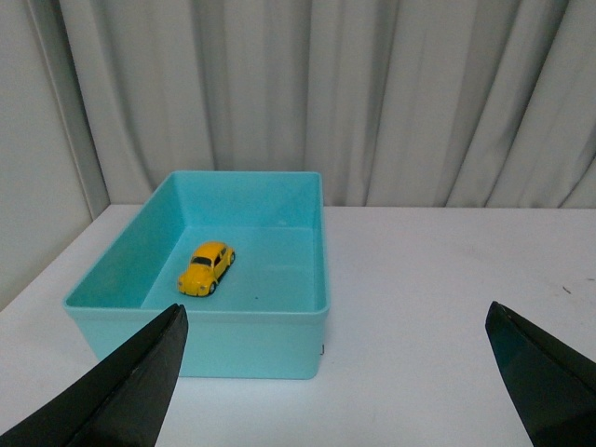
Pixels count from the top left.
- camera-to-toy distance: 18.6 inches
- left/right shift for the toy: 4.9 inches left
